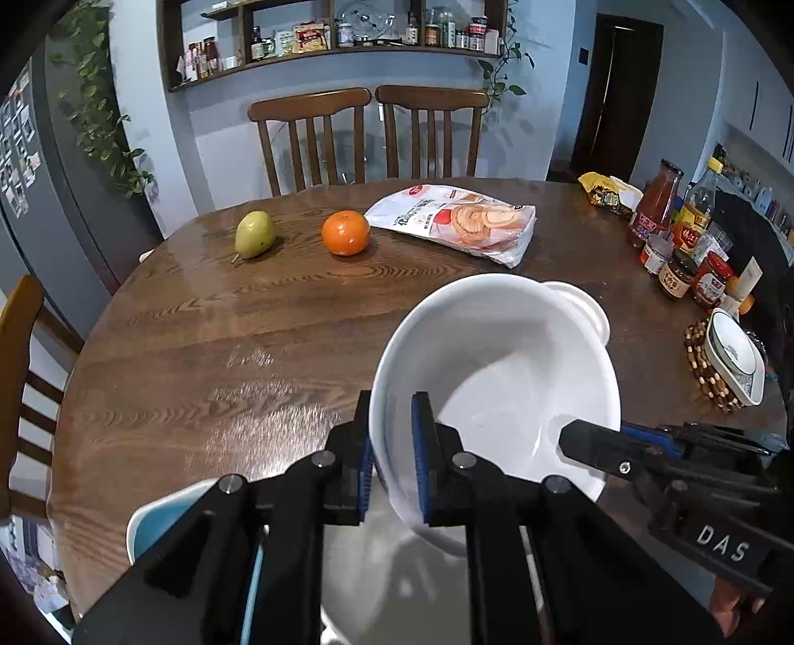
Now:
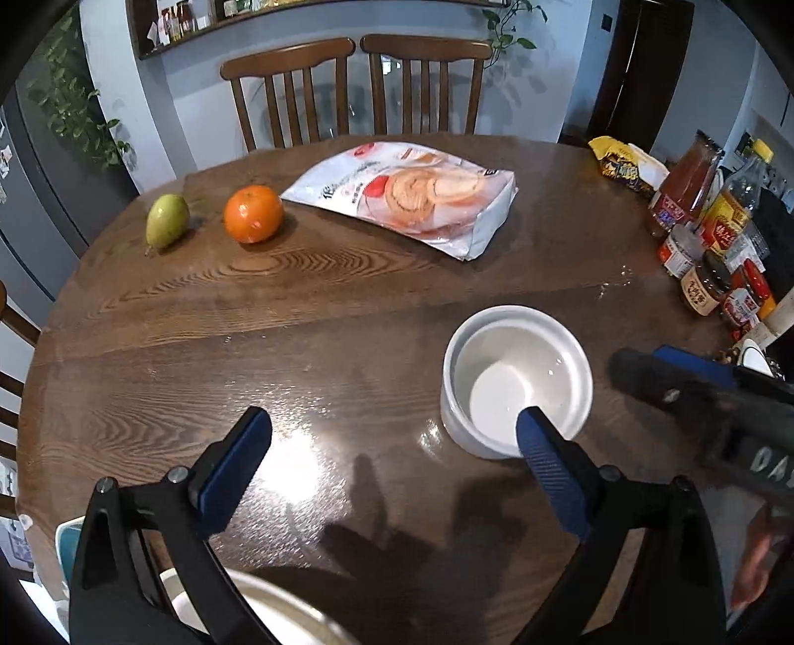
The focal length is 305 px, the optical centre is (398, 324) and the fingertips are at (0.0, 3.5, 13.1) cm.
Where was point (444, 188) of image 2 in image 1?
[493, 218]
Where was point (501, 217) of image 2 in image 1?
[530, 237]
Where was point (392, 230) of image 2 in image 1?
[457, 247]
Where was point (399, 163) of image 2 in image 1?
[452, 201]
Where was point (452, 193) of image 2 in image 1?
[499, 221]
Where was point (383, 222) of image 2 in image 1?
[450, 242]
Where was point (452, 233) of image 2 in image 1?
[503, 248]
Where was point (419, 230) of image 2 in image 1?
[479, 246]
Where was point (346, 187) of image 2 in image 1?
[418, 217]
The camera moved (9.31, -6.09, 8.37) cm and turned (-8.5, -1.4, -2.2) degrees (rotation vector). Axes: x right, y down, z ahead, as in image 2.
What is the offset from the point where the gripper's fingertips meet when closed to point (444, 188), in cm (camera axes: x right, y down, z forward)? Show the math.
Same point in image 1: (493, 218)
Lens distortion: too large to triangulate
Depth ≈ 23.5 cm
Right of the camera ≈ 3.8 cm
Down from the camera ≈ -11.4 cm
Offset = (right, down, depth) − fingertips = (3.8, -11.4, 23.5) − (0.0, 3.5, 13.1) = (3.8, -14.9, 10.4) cm
Between the fingers? no
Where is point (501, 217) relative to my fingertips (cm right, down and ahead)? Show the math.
Same point in image 1: (530, 237)
Lens distortion: too large to triangulate
Depth ≈ 25.3 cm
Right of the camera ≈ 9.3 cm
Down from the camera ≈ -9.8 cm
Offset = (right, down, depth) − fingertips = (9.3, -9.8, 25.3) − (0.0, 3.5, 13.1) = (9.3, -13.3, 12.2) cm
Between the fingers? no
